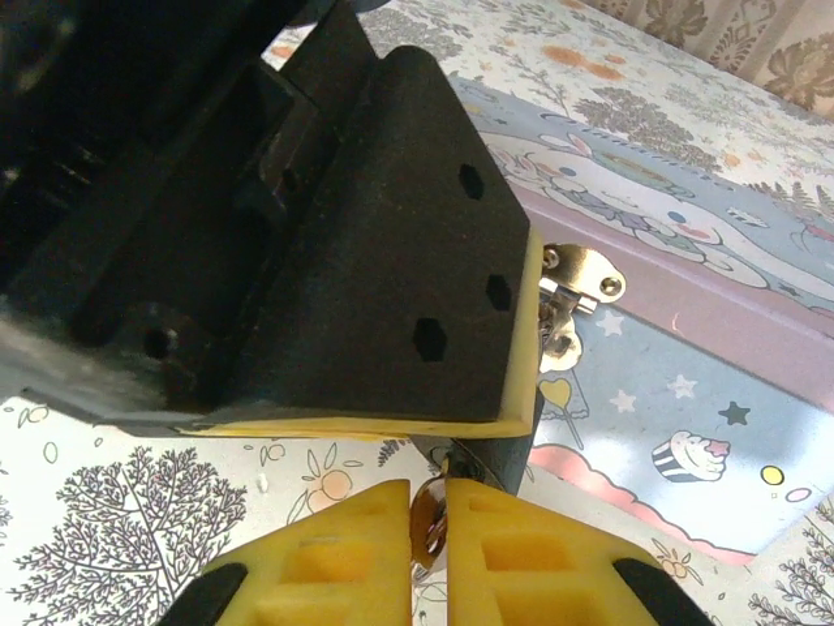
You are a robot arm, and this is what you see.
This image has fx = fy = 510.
1. how to center the jaws on the key @ (420, 519)? left or right, up or down, how much
[mm] Digits only. Count right and down as positive.
-1, +3
